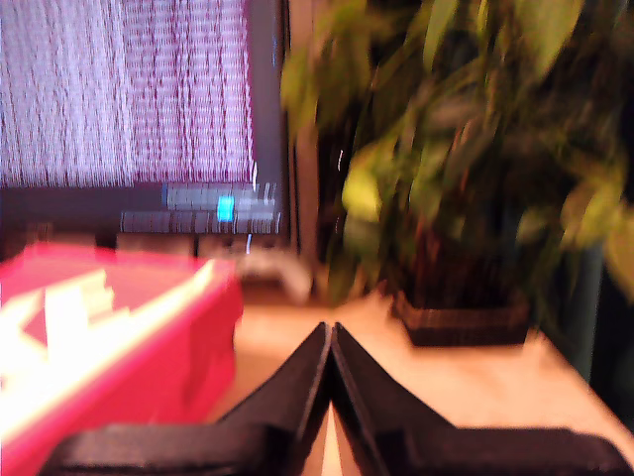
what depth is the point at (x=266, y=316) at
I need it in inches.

approx. 21.4 in

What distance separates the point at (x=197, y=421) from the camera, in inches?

approx. 14.3 in

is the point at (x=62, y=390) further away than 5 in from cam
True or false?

true

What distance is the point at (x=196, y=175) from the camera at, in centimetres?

approx. 46.2 cm

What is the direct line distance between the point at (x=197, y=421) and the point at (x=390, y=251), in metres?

approx. 0.247 m

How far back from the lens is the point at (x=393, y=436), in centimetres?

approx. 6.1 cm

